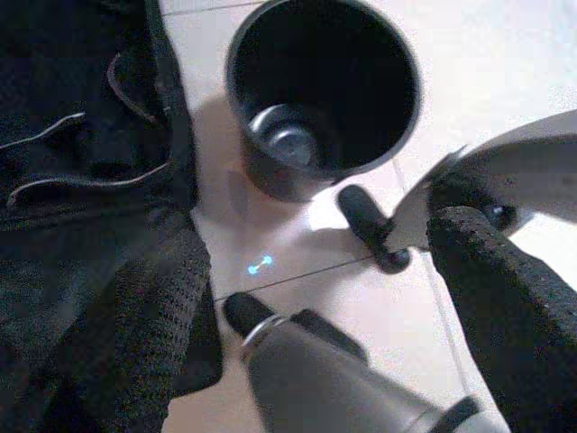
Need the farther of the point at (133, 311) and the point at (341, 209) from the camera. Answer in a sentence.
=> Out of the point at (133, 311) and the point at (341, 209), the one further from the camera is the point at (341, 209).
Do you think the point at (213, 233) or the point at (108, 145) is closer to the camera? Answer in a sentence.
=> Of the two, the point at (213, 233) and the point at (108, 145), the one nearest the camera is the point at (108, 145).
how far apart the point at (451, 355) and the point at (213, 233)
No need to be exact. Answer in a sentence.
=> As the crow flies, the point at (451, 355) to the point at (213, 233) is 49 cm.
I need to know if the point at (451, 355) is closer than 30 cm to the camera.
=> no
